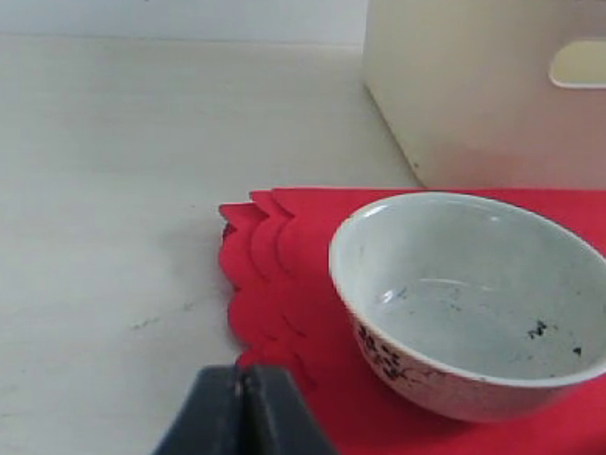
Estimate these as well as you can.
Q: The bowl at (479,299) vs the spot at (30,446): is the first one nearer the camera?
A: no
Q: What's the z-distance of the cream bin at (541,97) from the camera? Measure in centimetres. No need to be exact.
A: Its depth is about 42 centimetres.
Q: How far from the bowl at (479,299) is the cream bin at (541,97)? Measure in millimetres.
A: My estimate is 119 millimetres.
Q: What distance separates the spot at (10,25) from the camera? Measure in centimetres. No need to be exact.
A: Approximately 64 centimetres.
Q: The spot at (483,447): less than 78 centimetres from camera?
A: yes
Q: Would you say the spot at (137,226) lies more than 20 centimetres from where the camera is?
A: yes
